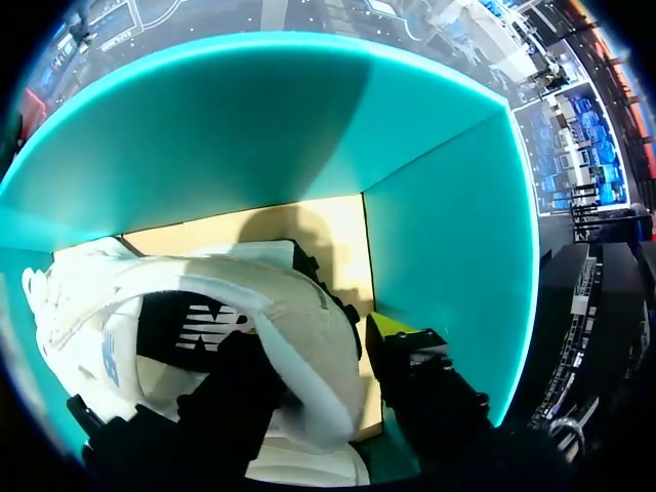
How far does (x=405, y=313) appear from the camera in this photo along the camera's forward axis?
13.5cm

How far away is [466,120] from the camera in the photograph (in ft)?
0.199

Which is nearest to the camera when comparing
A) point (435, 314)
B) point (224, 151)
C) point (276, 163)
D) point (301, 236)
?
point (224, 151)

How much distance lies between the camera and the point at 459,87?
0.042 m

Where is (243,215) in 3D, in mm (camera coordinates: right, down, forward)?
(-65, -15, 149)

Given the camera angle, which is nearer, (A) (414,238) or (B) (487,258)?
(B) (487,258)

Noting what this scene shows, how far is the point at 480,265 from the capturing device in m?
0.075

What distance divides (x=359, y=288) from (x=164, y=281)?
14.2 cm

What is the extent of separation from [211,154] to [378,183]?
0.112 m

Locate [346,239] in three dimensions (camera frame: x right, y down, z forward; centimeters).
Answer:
(1.1, 0.2, 17.1)

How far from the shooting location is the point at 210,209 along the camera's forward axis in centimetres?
12.4

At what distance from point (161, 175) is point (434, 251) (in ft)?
0.419

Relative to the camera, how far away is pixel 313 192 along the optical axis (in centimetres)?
14.0

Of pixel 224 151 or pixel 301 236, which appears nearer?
pixel 224 151

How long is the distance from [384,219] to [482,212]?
79 mm

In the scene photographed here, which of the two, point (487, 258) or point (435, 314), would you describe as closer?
point (487, 258)

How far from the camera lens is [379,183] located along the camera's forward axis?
0.144m

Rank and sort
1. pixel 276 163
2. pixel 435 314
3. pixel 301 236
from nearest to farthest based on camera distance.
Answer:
pixel 276 163 → pixel 435 314 → pixel 301 236

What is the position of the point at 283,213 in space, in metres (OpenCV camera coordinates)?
(-0.036, -0.017, 0.157)

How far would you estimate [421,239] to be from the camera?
112mm

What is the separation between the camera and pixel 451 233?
3.54 inches

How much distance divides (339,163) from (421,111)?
48 millimetres

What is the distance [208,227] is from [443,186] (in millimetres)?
152
